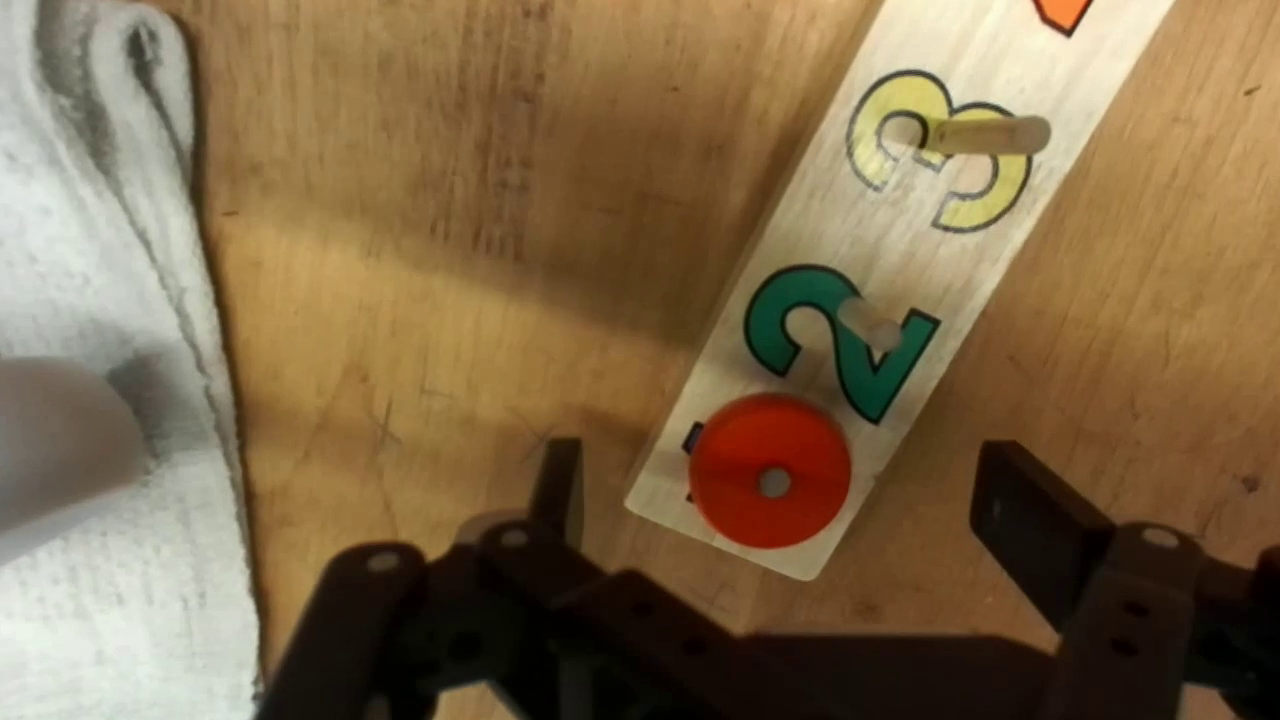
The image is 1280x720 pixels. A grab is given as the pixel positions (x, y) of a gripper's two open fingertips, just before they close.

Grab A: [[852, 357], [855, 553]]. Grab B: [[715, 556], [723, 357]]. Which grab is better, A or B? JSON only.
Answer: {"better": "B", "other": "slips"}

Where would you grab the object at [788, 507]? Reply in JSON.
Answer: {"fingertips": [[651, 508], [883, 412]]}

